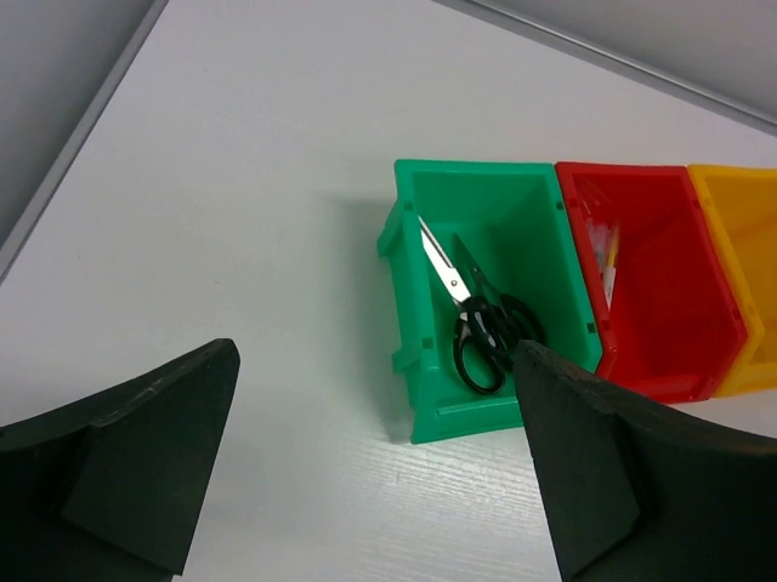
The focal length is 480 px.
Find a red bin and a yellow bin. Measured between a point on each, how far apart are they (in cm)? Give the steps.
Red bin: pixel (673, 332), depth ≈ 36.2 cm
Yellow bin: pixel (737, 197), depth ≈ 39.5 cm
Offset across the image ≈ 13.5 cm
Depth offset = 39.5 - 36.2 = 3.3 cm
Total distance = √(offset across the image² + depth offset²) = √(13.5² + 3.3²) = 13.9 cm
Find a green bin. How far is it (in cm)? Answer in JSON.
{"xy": [505, 211], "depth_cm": 36.4}
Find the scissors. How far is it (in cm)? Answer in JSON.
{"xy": [489, 327], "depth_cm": 33.0}
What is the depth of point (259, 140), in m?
0.369
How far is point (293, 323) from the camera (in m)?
0.329
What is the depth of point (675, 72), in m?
0.528
